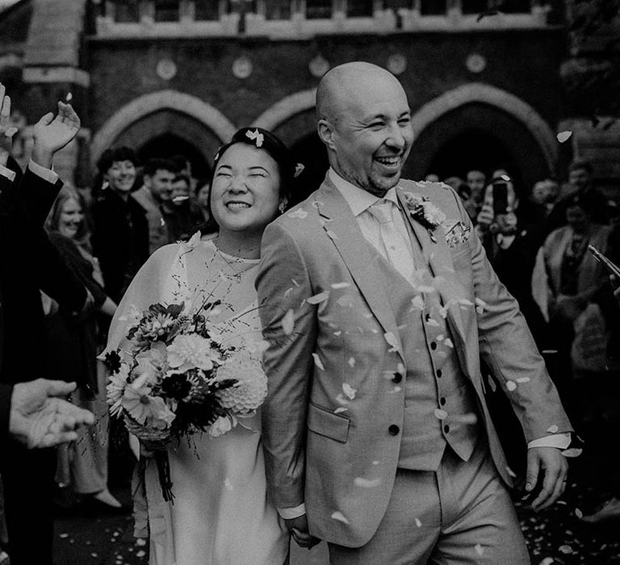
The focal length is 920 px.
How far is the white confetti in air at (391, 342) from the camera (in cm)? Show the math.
Endpoints: (386, 332), (397, 350)
Actual span ≈ 6.7 cm
Span in the image = √((397 − 386)² + (350 − 332)²) = 21 px
Depth = focal length × actual span / span in the image = 920 × 6.7 / 21 = 293.5 cm
